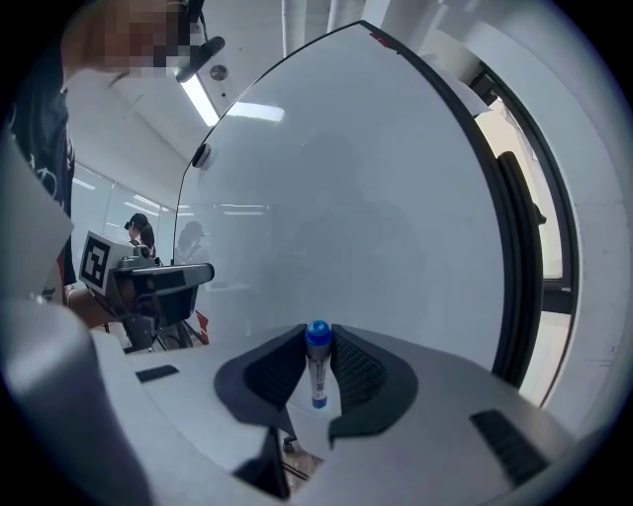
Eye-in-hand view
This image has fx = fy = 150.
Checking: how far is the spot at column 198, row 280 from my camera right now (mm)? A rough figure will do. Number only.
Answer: 155
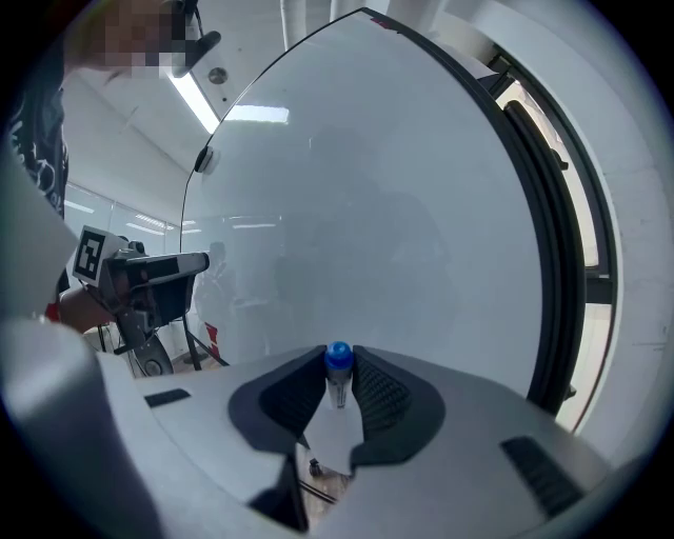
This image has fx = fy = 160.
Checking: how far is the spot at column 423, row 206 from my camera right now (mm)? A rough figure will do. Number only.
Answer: 117
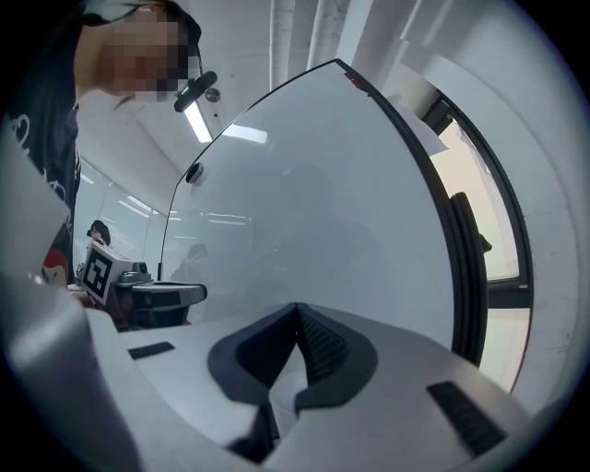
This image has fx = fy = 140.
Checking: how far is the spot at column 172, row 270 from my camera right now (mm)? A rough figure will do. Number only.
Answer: 494
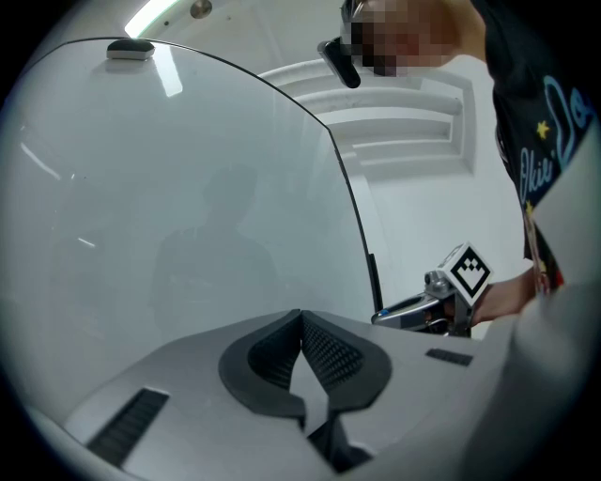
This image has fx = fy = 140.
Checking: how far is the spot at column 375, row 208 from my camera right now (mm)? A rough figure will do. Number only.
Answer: 690
